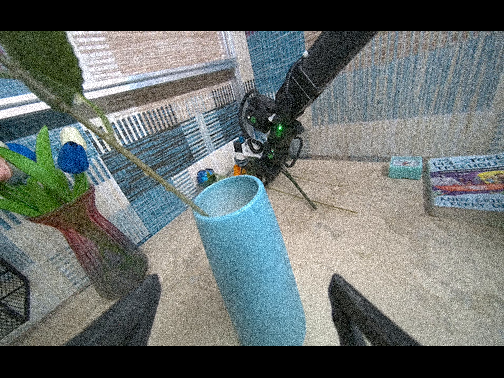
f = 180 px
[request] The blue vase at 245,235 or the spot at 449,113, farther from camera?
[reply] spot at 449,113
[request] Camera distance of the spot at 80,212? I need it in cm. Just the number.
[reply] 31.1
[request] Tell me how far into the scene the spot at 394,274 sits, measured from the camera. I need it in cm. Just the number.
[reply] 26.9
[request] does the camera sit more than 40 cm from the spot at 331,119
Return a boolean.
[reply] true
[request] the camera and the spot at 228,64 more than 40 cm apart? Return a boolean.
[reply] true
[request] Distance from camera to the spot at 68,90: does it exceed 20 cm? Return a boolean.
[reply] false
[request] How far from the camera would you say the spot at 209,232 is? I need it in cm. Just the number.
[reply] 14.3
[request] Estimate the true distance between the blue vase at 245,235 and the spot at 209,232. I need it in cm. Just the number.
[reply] 2.9
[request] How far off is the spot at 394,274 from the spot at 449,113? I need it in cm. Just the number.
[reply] 44.3
